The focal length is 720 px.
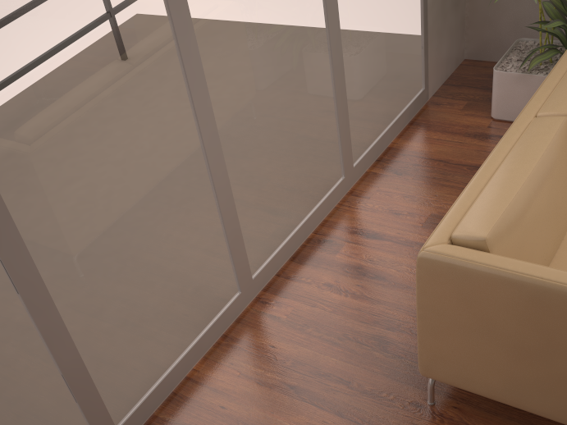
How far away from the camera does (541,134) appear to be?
2.84 metres

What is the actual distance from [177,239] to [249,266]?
1.91 feet

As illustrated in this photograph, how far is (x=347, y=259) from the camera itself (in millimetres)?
3732

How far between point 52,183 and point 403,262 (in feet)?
6.23

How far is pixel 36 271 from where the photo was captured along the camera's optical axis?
7.74 feet

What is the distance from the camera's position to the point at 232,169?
321 cm

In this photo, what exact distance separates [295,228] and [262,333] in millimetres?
648

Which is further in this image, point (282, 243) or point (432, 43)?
point (432, 43)

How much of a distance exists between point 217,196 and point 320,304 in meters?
0.77

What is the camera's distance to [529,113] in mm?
3041

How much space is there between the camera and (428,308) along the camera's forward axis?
8.48 ft

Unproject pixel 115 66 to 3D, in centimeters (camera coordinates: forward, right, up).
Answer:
(251, -57, 49)

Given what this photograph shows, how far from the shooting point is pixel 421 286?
2547 mm

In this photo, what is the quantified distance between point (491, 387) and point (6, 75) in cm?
194

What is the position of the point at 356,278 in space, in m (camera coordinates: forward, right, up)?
(3.60, 0.36, -0.33)

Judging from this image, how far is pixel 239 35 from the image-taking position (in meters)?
3.06

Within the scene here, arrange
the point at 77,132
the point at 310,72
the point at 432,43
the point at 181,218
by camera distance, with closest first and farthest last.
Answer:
1. the point at 77,132
2. the point at 181,218
3. the point at 310,72
4. the point at 432,43

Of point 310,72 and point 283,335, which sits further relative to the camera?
point 310,72

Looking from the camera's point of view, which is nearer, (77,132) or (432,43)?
(77,132)

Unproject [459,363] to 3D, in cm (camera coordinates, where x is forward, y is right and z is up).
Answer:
(266, 65, -55)

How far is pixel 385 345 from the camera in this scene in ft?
10.5

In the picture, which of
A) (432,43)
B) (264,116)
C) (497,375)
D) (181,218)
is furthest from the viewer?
(432,43)

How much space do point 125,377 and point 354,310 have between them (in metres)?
1.15
